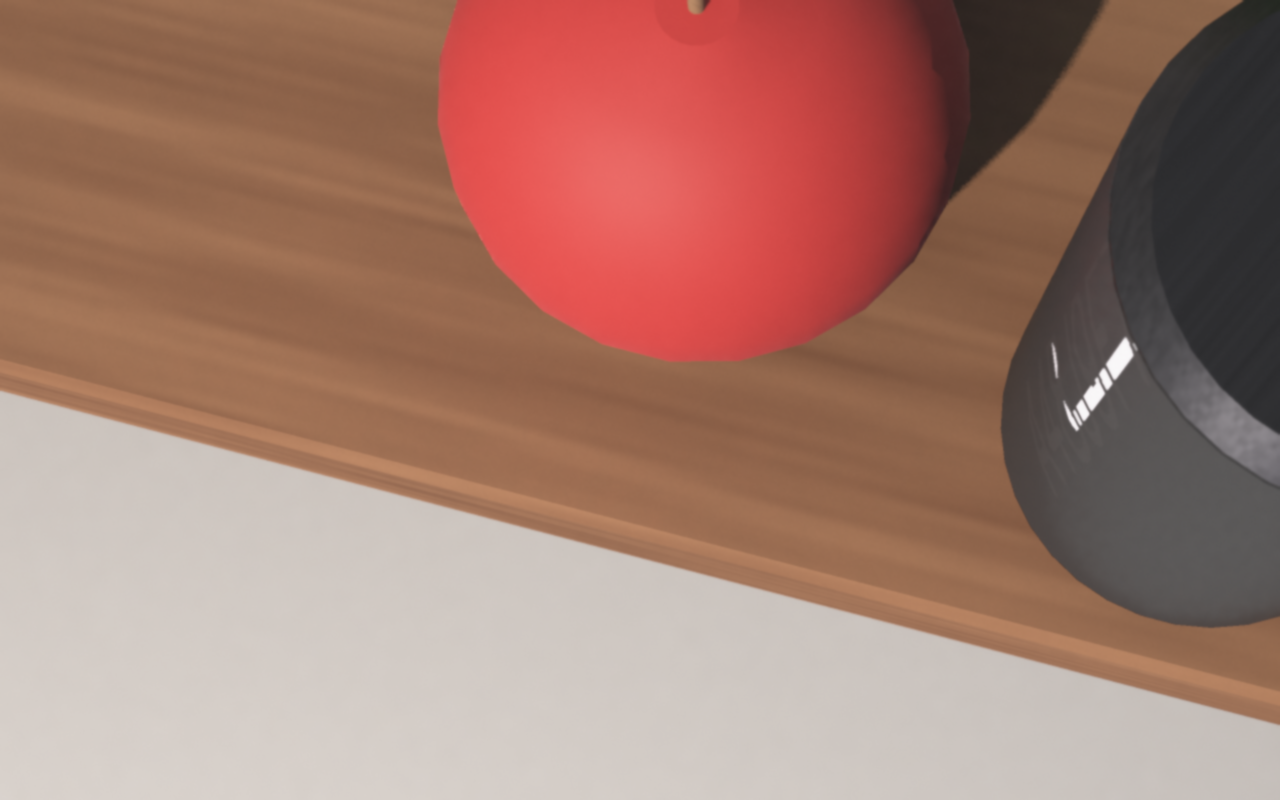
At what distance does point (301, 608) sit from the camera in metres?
1.18

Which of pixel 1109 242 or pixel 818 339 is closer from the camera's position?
pixel 1109 242

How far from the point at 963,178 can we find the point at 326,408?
0.12 meters

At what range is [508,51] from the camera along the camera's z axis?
1.024 ft

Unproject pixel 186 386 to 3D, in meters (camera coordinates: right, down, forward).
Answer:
(-0.078, -0.002, 0.375)

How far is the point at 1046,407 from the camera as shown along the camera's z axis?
1.019 feet

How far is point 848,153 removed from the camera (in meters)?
0.31

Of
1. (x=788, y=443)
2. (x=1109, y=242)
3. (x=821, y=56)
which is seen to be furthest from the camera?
(x=788, y=443)

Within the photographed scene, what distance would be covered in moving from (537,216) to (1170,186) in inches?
3.99

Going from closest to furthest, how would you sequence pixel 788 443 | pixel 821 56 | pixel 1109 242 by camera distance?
pixel 1109 242, pixel 821 56, pixel 788 443

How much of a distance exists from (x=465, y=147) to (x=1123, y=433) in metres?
0.11

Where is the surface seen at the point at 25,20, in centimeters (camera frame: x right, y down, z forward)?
(-11.0, -6.8, 39.1)

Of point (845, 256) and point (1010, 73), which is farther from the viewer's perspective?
point (1010, 73)

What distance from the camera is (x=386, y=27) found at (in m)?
0.39

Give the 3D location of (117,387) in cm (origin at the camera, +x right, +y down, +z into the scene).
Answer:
(-9.0, -0.2, 37.6)

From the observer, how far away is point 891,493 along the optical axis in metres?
0.36

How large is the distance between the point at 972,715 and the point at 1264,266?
925 mm

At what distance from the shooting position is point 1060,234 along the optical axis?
373mm

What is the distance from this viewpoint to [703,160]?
304mm

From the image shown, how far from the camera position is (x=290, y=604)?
1.18 meters

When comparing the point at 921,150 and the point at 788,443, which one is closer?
the point at 921,150

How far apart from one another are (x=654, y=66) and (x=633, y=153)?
12mm
